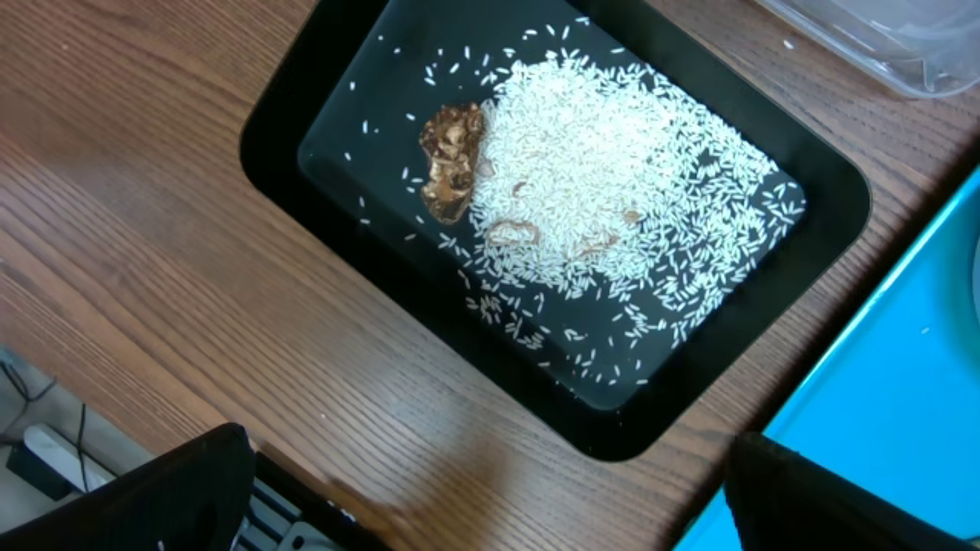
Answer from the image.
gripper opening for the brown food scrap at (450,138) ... 2.5 cm.
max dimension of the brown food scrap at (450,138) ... 5.9 cm.
